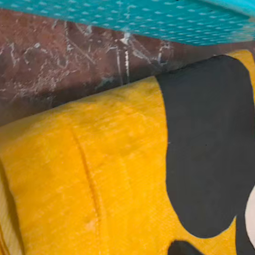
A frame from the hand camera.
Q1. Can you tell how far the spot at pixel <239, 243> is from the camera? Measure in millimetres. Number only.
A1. 299

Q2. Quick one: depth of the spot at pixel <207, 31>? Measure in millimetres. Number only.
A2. 260

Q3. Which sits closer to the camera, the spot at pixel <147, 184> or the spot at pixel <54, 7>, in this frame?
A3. spot at pixel <54, 7>

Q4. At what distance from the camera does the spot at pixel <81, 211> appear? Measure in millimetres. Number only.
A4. 172

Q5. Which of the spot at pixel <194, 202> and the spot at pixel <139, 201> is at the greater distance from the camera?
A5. spot at pixel <194, 202>

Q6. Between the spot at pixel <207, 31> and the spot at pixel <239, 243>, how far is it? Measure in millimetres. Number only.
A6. 154

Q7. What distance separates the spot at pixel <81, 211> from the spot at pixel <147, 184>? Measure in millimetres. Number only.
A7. 56

